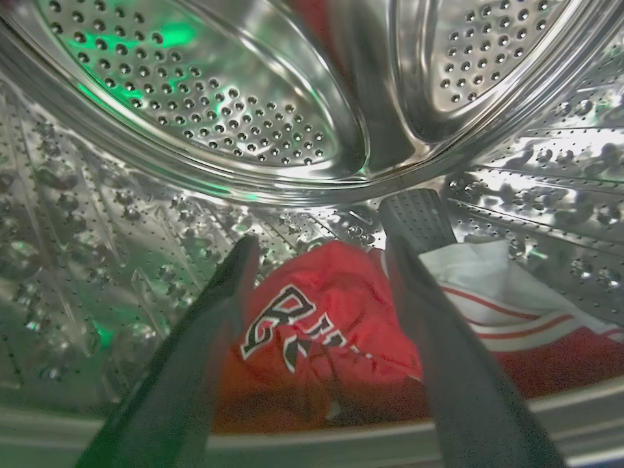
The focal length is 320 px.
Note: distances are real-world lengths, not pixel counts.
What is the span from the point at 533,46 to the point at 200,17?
299mm

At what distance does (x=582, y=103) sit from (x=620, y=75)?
34 mm

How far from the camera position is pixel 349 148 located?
14.21 inches

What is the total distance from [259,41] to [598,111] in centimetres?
31.1

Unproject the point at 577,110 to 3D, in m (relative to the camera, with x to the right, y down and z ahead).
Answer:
(0.246, -0.115, 0.276)

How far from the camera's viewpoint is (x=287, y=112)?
333 millimetres

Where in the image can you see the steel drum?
(207, 97)

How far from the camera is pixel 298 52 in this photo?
29.0 centimetres

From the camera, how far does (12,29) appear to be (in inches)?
9.69

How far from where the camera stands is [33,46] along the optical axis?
0.844 feet

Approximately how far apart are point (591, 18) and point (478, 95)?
0.346 feet

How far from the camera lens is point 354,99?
31.8 centimetres

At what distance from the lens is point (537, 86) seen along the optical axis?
0.289 m

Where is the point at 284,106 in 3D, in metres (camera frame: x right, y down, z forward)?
(-0.028, -0.131, 0.329)

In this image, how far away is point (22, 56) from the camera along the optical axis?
0.832 ft
